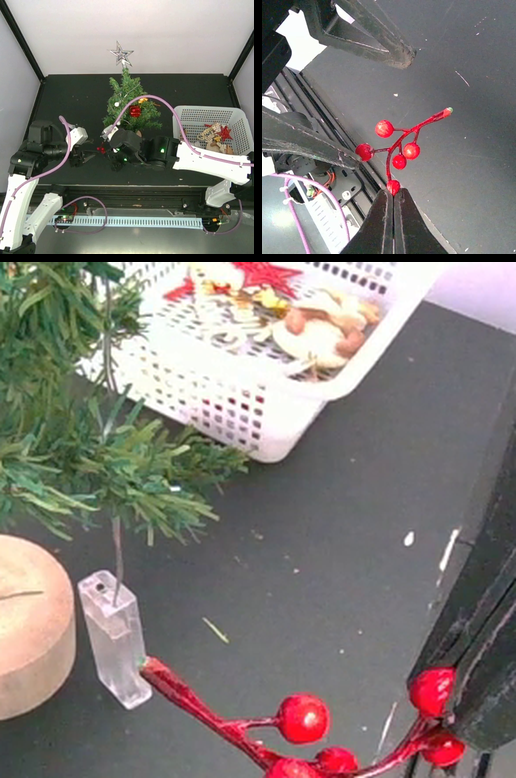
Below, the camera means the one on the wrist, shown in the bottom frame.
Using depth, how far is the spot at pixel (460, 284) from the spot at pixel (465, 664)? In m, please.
Approximately 0.776m
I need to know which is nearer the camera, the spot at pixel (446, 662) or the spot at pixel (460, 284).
The spot at pixel (446, 662)
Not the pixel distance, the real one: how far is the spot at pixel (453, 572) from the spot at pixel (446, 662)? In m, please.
Approximately 0.412m
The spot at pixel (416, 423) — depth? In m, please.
Approximately 0.615m
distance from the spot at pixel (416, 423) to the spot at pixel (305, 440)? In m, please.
Approximately 0.109m
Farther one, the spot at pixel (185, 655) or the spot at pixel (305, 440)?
The spot at pixel (305, 440)
